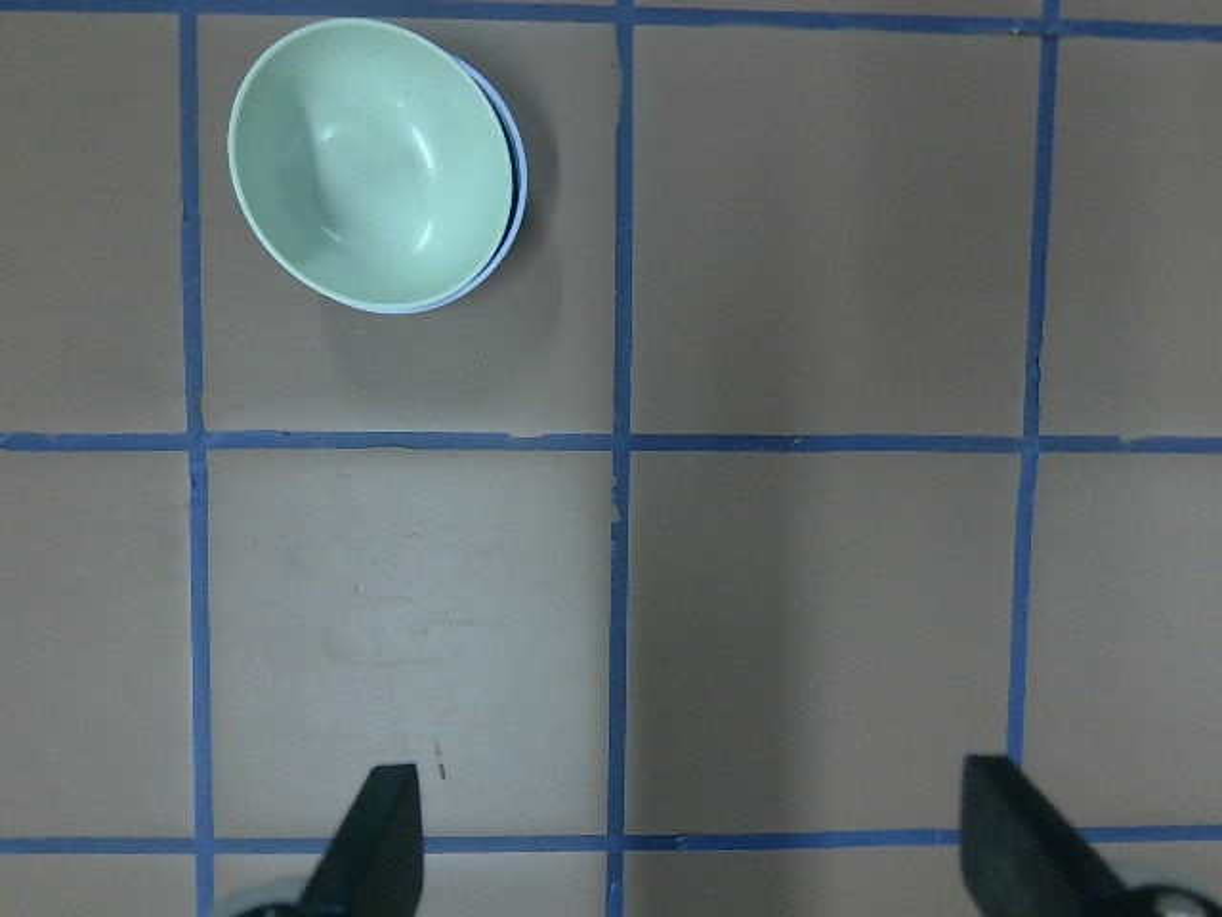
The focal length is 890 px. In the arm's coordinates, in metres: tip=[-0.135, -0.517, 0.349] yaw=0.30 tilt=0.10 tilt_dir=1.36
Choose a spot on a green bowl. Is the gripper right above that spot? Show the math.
Green bowl: pixel (371, 170)
Spot straight below the gripper: (612, 545)
Offset right in the image: about -0.129 m
Offset up in the image: about 0.212 m
Image right, in the arm's axes = (cos(yaw), sin(yaw)) = (cos(0.30), sin(0.30)) = (0.955, 0.296)
Image up, in the arm's axes = (-sin(yaw), cos(yaw)) = (-0.296, 0.955)
Move = offset right * image right + offset up * image up = -0.129 * (0.955, 0.296) + 0.212 * (-0.296, 0.955) = (-0.186, 0.164) m
Target = tip + move = (-0.135, -0.517) + (-0.186, 0.164) = (-0.321, -0.353) m
Distance to move = sqrt((-0.186)^2 + 0.164^2) = 0.248 m
Lined up (within 0.02 m)? 0.248 >= 0.02, so no
